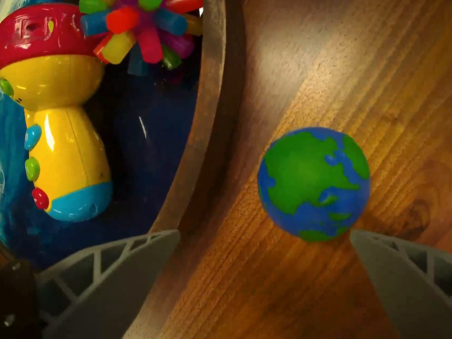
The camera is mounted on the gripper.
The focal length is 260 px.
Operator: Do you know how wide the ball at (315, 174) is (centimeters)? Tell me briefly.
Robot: Best guess: 5.7 centimetres.
